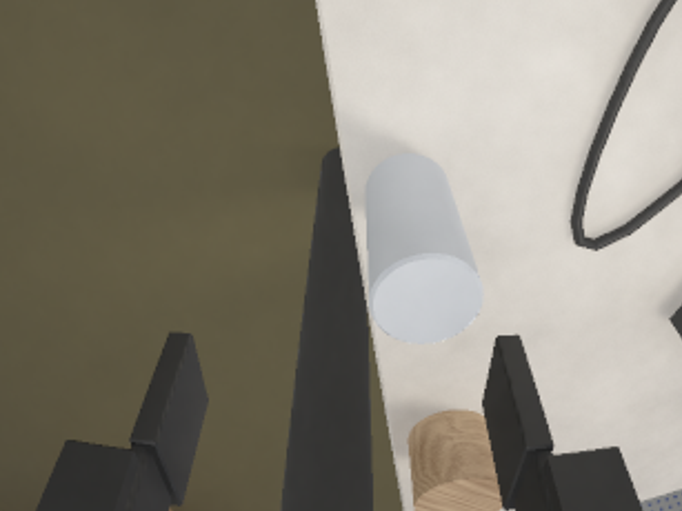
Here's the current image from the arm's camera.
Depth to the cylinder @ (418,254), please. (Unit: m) 0.185 m
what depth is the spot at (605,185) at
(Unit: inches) 10.4 in
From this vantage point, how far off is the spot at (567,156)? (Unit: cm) 25.5 cm
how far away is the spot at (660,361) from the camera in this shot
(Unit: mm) 333 mm
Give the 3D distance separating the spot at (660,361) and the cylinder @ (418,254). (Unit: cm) 24.8 cm
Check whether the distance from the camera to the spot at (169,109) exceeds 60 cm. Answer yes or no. yes
